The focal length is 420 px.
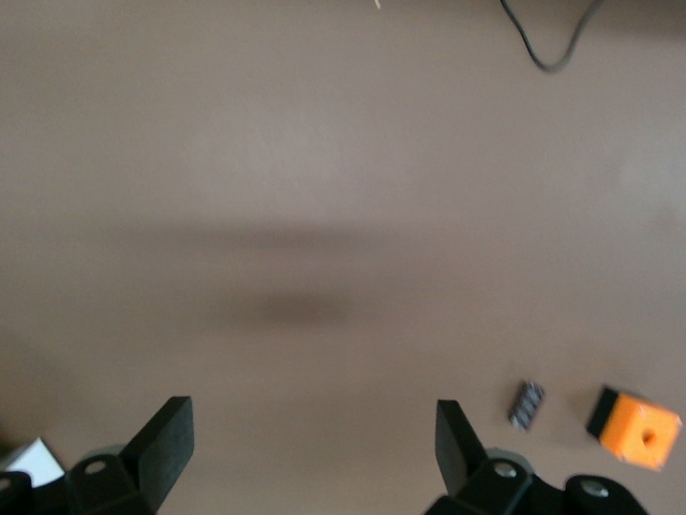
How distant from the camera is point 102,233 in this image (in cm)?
48.5

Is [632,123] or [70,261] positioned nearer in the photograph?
[70,261]

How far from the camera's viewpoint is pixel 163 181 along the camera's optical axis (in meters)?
0.483

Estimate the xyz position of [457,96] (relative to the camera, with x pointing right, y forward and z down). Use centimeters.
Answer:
(13.8, 51.0, -20.2)

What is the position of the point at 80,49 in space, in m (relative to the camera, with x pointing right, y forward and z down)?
(-0.289, 0.449, -0.229)

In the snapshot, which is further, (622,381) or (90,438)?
(622,381)

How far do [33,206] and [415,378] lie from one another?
514mm

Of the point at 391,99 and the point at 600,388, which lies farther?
the point at 600,388

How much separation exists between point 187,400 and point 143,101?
0.426m

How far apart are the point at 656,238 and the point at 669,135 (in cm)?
14.0

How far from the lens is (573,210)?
21.93 inches

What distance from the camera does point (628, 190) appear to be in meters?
0.563

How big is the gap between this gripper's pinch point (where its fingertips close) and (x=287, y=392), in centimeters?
40.7

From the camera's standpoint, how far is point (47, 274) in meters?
0.484

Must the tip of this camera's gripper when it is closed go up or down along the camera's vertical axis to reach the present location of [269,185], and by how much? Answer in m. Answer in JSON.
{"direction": "up", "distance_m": 0.149}

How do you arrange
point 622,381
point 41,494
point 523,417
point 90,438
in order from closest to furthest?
1. point 41,494
2. point 90,438
3. point 523,417
4. point 622,381

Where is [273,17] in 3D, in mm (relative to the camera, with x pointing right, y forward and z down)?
(-82, 469, -275)

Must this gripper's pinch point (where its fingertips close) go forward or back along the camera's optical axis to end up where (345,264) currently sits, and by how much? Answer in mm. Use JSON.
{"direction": "forward", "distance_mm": 365}

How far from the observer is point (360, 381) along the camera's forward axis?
22.03 inches

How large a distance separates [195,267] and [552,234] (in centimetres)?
46.9

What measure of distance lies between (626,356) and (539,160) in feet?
1.069

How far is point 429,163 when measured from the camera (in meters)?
0.521

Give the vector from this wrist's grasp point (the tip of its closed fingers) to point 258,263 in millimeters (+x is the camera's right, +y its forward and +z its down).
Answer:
(-97, 351, -55)

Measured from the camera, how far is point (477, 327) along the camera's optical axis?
0.568 m

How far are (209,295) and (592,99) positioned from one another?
551mm

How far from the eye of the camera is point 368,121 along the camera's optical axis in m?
0.502

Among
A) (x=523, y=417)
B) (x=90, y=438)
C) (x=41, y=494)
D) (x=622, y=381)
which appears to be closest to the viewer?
(x=41, y=494)
